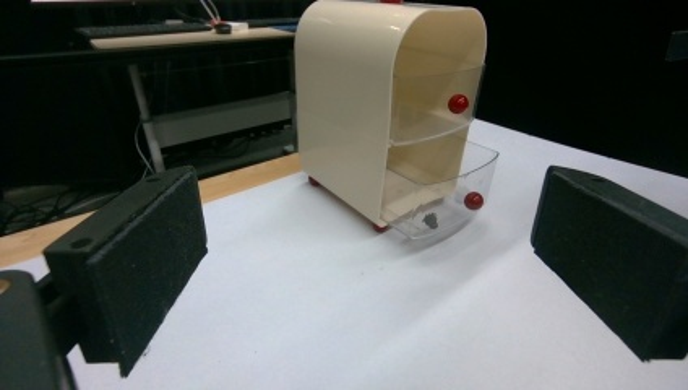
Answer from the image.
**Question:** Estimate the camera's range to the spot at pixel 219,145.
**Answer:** 223.0 cm.

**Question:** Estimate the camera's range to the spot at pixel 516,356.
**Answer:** 25.1 cm.

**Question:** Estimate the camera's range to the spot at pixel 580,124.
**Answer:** 93.3 cm.

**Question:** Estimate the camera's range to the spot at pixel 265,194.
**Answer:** 44.2 cm.

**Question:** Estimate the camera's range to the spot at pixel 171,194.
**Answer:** 7.7 cm.

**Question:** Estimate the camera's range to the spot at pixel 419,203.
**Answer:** 30.7 cm.

